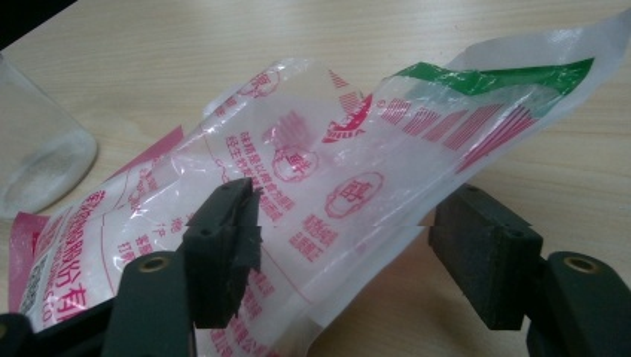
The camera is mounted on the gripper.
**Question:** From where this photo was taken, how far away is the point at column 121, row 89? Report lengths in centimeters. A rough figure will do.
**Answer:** The depth is 30 centimeters.

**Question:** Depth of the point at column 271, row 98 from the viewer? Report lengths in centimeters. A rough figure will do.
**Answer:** Roughly 14 centimeters from the viewpoint.

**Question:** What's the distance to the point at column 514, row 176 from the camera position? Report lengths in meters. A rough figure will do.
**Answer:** Roughly 0.14 meters from the viewpoint.

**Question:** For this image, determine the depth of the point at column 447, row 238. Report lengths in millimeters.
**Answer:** I'd estimate 90 millimeters.

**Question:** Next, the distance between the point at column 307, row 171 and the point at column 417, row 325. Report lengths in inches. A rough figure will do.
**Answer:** It comes to 3 inches.

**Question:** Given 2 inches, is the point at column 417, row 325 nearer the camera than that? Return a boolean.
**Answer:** False

